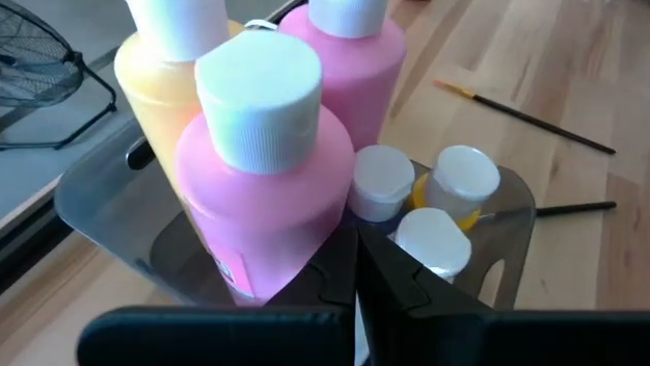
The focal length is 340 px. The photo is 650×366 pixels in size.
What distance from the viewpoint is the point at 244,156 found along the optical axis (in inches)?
3.15

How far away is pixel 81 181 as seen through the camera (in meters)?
0.154

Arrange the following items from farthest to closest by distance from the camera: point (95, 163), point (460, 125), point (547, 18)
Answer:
point (547, 18) → point (460, 125) → point (95, 163)

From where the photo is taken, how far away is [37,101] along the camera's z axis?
4.081ft

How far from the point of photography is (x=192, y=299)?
0.199 metres

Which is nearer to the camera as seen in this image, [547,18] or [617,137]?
[617,137]

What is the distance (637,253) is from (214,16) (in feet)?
1.021

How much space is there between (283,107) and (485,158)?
0.107m

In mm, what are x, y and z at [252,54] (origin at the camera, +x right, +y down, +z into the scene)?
(-16, -29, 75)

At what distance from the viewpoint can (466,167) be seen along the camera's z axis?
14.0 cm

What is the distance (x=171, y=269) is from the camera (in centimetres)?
20.9

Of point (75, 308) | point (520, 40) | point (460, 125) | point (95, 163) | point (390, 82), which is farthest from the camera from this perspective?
point (520, 40)

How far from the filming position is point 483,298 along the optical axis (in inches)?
8.36

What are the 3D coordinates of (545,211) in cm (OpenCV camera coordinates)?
(16.7, 2.2, 25.2)

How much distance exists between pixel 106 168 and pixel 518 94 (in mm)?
354

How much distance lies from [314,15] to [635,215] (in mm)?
296

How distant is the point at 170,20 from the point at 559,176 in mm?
302

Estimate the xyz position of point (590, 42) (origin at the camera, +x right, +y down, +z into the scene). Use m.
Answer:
(0.315, -0.167, 0.395)

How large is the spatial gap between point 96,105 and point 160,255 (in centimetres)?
152.5

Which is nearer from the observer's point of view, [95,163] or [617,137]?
[95,163]

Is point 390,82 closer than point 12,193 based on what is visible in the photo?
Yes

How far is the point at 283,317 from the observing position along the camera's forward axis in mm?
35

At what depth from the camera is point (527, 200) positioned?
0.835 ft
